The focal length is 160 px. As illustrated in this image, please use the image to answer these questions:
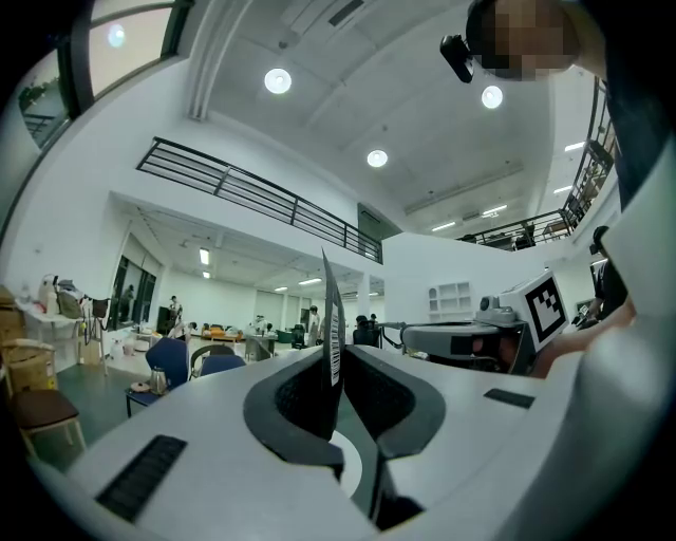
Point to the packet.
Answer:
(332, 316)

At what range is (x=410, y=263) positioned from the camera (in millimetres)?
4607

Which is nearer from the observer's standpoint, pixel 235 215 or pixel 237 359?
pixel 237 359

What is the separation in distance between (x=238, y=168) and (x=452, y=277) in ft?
18.36

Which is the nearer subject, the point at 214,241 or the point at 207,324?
the point at 214,241

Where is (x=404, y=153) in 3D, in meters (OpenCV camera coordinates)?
(2.319, -4.140, 4.773)

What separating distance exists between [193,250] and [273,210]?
9.865ft

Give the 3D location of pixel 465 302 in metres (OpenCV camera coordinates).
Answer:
(2.976, 0.796, 3.168)

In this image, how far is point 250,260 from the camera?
4.33 metres

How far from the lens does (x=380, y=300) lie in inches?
303.68

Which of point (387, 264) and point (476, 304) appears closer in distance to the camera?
point (476, 304)

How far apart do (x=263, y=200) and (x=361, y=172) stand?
167.30 inches

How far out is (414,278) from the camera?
4.35 metres

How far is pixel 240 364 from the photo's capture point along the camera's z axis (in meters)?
1.05

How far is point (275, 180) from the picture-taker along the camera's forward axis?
11.325ft

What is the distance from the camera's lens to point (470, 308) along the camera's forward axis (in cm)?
304.7

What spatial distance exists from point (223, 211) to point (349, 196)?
4.27 m

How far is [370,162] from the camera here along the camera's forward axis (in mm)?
4339
